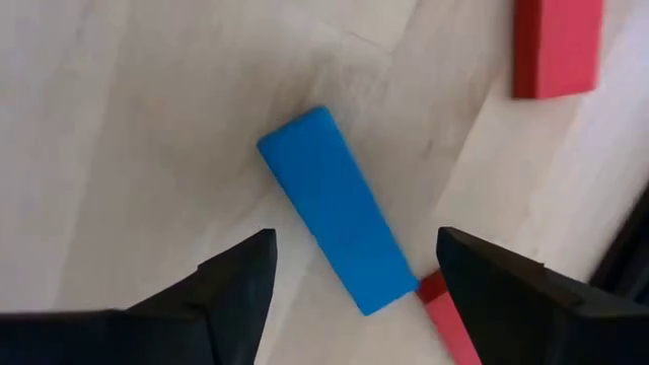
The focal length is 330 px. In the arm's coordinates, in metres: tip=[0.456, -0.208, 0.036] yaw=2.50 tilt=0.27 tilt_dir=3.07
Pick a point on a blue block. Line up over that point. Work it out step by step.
Blue block: pixel (337, 209)
Going straight down, the gripper lands at: (341, 219)
Gap right in the picture ≈ -0.002 m
Gap up in the picture ≈ 0.004 m
Picture right, in the arm's axes = (cos(yaw), sin(yaw)) = (cos(2.50), sin(2.50)) = (-0.801, 0.598)
Picture up, in the arm's axes = (-sin(yaw), cos(yaw)) = (-0.598, -0.801)
Move = gap right × picture right + gap up × picture up = -0.002 × (-0.801, 0.598) + 0.004 × (-0.598, -0.801) = (-0.001, -0.004) m
Target = tip + move = (0.456, -0.208) + (-0.001, -0.004) = (0.455, -0.212) m
Distance to move = √((-0.001)² + (-0.004)²) = 0.004 m
Lined up before the move (within 0.02 m)? 0.004 < 0.02, so yes
